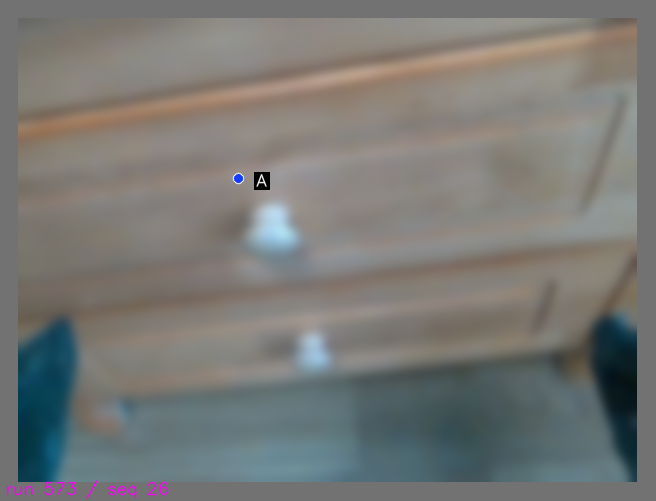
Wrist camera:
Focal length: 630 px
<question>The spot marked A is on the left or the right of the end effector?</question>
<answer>Left</answer>
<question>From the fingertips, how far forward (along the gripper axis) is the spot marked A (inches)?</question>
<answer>6.0 in</answer>
